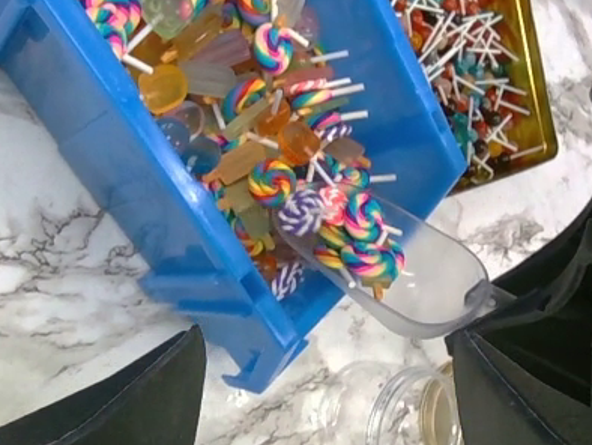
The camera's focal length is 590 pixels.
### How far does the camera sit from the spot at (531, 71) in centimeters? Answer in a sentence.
I'd say 48.4 cm.

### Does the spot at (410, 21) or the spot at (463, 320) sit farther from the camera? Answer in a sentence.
The spot at (410, 21) is deeper.

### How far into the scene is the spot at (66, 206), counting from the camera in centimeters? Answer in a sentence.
It's 31.0 cm away.

